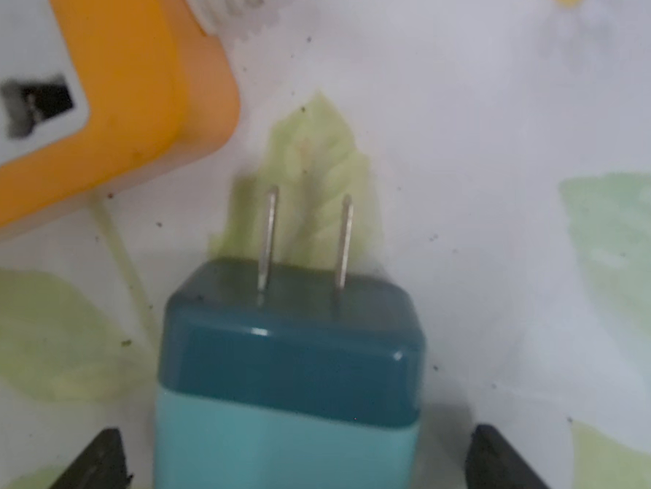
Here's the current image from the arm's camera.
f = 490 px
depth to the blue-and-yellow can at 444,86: not in frame
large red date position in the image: large red date not found
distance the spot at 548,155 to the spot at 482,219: 16 millimetres
